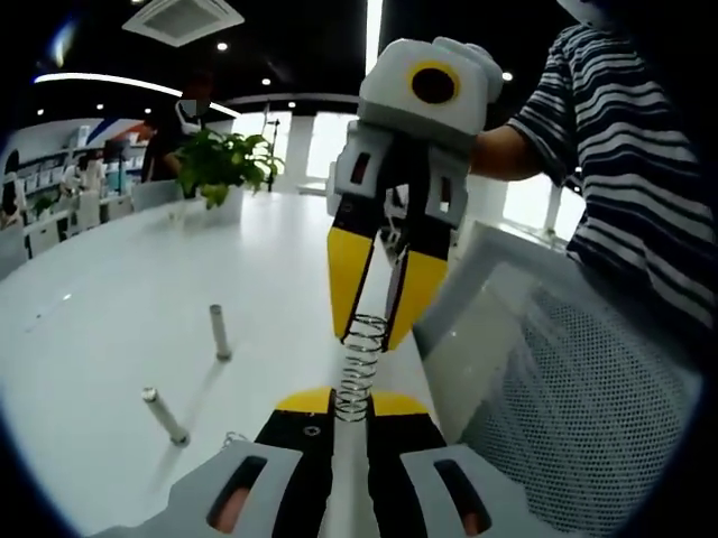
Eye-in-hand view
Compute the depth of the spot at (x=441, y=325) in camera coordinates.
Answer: around 11.3 in
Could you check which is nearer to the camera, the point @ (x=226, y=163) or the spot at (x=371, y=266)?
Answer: the spot at (x=371, y=266)
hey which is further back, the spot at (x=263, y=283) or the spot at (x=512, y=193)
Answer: the spot at (x=512, y=193)
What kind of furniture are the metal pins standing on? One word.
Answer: Table
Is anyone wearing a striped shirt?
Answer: Yes, the person on the right is wearing a striped shirt.
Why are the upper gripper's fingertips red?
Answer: They're yellow, not red.
